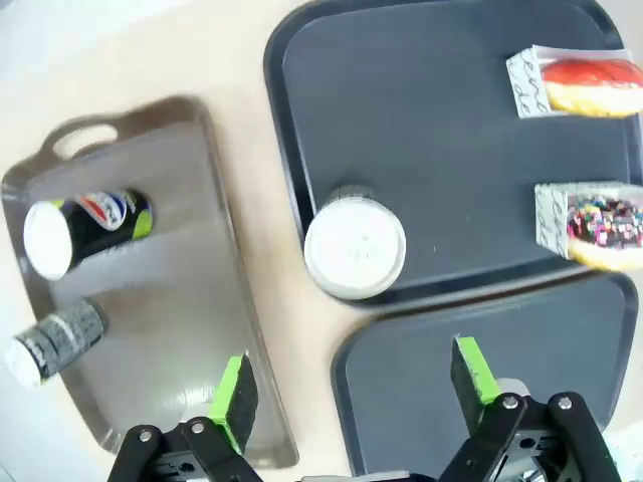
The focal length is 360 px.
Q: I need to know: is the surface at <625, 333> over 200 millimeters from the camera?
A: Yes
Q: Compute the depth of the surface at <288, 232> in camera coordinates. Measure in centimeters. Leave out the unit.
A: 30.6
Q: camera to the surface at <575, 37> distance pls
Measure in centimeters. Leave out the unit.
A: 23.4
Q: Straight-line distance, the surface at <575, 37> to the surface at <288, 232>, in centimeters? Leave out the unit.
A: 32.7
